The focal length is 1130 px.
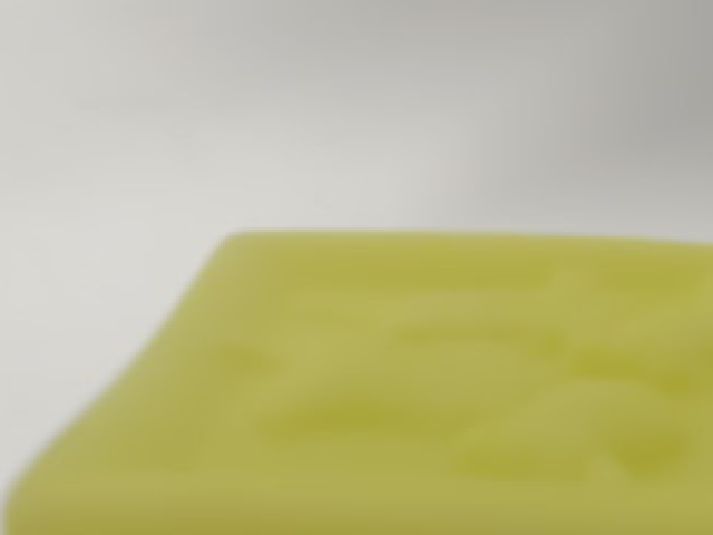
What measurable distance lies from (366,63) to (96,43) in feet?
0.182

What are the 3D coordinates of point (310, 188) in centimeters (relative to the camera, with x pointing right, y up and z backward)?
(-1.0, 1.7, -24.2)

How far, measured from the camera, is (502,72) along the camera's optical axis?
0.229 m

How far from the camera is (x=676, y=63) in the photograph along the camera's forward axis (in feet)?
0.730

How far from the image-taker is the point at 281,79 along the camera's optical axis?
236mm

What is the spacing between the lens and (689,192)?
23.0 cm

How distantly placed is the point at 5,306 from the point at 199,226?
48mm

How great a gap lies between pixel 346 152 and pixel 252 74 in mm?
25

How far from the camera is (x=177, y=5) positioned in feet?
0.768

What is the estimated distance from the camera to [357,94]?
0.234m

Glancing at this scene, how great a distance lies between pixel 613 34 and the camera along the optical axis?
0.731ft

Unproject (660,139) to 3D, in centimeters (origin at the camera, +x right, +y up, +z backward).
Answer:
(6.3, 2.7, -22.8)

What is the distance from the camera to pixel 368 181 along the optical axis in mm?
240

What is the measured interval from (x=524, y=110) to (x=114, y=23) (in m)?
0.085

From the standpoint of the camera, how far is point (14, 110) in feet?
0.807

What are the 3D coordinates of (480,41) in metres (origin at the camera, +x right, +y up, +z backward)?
(0.025, 0.046, -0.227)

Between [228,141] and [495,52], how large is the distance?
0.059 metres
